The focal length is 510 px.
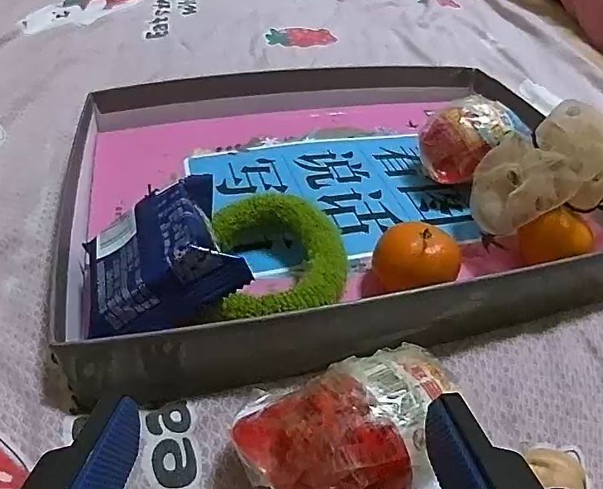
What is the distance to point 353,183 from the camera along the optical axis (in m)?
0.29

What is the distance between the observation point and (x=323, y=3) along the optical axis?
0.58m

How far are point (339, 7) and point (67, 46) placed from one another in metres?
0.32

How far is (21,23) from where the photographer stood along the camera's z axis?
1.535 ft

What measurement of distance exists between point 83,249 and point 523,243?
0.700ft

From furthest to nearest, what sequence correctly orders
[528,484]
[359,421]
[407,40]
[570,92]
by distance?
1. [407,40]
2. [570,92]
3. [359,421]
4. [528,484]

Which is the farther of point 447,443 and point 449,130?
point 449,130

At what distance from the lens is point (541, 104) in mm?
418

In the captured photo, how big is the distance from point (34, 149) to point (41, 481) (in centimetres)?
28.1

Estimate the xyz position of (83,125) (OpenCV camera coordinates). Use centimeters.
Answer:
(-13.4, -7.5, 29.1)

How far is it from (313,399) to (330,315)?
0.138ft

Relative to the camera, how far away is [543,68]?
0.50 m

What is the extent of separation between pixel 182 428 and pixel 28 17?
530mm

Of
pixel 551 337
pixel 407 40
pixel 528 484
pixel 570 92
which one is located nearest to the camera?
pixel 528 484

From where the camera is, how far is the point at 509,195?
225mm

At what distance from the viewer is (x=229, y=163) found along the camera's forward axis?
11.99 inches

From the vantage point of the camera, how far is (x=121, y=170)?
0.29 metres

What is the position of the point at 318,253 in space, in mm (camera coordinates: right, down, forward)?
(7, 4, 213)

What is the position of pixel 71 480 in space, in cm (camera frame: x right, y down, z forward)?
(-4.1, 4.2, 7.8)

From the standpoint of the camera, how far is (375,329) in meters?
0.19

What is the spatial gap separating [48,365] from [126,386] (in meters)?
0.04

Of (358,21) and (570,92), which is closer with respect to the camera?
(570,92)

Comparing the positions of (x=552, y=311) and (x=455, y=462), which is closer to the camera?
(x=455, y=462)
